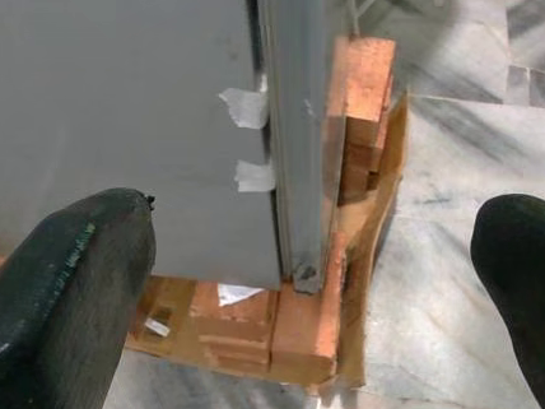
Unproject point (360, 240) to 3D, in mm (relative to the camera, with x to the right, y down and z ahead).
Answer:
(148, 59, 866)

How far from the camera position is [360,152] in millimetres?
866

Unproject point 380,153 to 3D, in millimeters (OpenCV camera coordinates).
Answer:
(184, -87, 880)

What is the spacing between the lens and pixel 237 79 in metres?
0.332

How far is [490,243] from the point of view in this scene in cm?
9.8

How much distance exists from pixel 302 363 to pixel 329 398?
0.069 m

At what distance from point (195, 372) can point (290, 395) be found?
0.150 m

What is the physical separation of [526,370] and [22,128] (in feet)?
1.426

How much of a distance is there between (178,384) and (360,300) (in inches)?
11.97

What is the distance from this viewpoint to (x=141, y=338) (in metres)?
0.816

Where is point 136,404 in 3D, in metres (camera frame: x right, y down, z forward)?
(-0.202, 0.298, 0.785)

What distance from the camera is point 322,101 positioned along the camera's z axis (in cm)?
35.4

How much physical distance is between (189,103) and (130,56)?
0.051m

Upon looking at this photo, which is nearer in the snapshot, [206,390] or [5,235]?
[5,235]

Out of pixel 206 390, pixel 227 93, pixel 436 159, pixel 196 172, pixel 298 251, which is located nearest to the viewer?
pixel 227 93

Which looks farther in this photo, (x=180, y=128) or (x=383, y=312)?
(x=383, y=312)

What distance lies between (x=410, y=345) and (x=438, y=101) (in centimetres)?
54.1

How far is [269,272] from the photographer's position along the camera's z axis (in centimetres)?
57.9

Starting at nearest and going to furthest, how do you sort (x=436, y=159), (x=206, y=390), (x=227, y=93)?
(x=227, y=93)
(x=206, y=390)
(x=436, y=159)

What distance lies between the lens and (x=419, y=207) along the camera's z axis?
37.06 inches

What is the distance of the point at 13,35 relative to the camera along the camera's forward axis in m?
0.340

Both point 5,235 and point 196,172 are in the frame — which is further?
point 5,235

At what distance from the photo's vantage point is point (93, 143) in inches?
16.75
